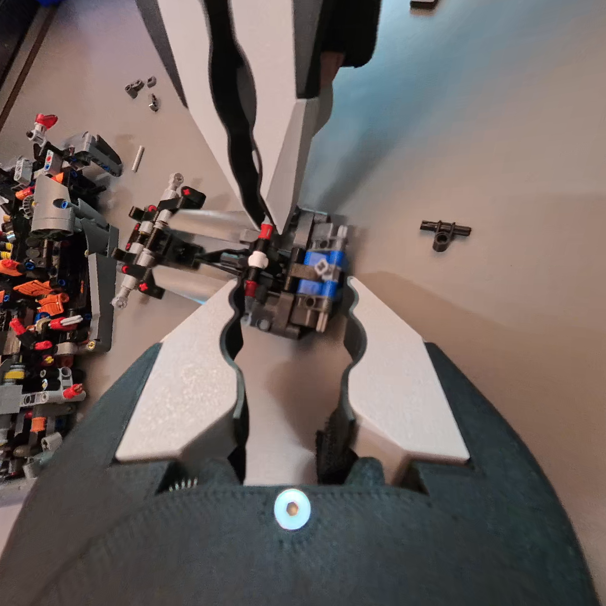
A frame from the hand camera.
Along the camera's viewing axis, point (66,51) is 336 mm out.
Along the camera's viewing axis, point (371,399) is 73 mm out.
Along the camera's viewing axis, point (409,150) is 175 mm out.
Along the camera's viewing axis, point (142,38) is 292 mm out.
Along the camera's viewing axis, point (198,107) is 132 mm out.
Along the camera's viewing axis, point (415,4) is 198 mm out.
